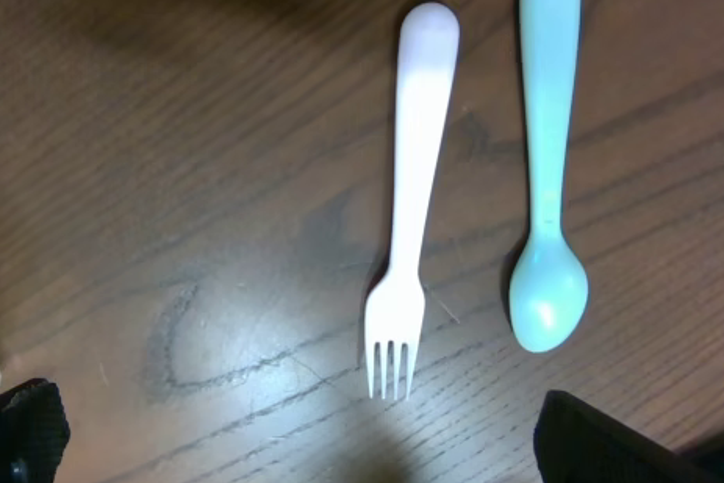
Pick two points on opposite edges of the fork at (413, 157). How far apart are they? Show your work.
Actual size ≈ 16.8 cm
Endpoints: (384, 397), (433, 2)
Apparent size = √((433 - 384)² + (397 - 2)²) = 398 px
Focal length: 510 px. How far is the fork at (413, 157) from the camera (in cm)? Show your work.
Depth = focal length · actual size / apparent size = 510 · 16.8 / 398 = 21.5 cm
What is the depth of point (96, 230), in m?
0.212
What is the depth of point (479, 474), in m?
0.248
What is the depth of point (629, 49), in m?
0.196
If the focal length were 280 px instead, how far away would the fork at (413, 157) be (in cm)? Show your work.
Depth = focal length · actual size / apparent size = 280 · 16.8 / 398 = 11.8 cm
